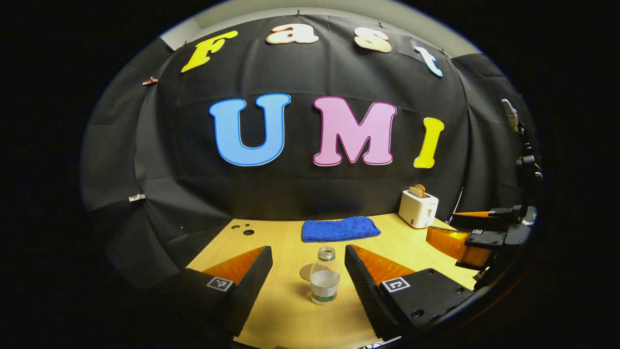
Q: What's the as-the-crow-flies distance from the round coaster at [305, 272] to the spot at pixel [424, 150]? Reply in plain English.
A: The distance is about 80.2 centimetres.
Q: Estimate how far from the lens the spot at pixel [216, 131] is. Reply in plain English.
A: Somewhere near 51.4 centimetres.
Q: The spot at pixel [326, 175] closer than 100 centimetres to the lens?
A: yes
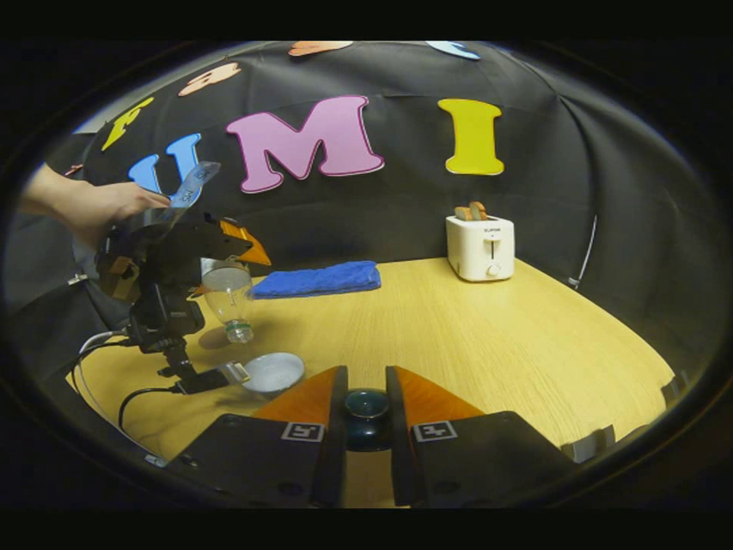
Q: What's the as-the-crow-flies distance from the teacup lid at [366, 418] to the folded blue towel at [318, 279]? Reply in plain English.
A: The distance is about 61.1 centimetres.
Q: Estimate how far from the lens the teacup lid at [366, 418] is. Reply in plain English.
A: Somewhere near 9.4 centimetres.
Q: The spot at pixel [217, 325] closer than 80 centimetres to the lens?
A: yes
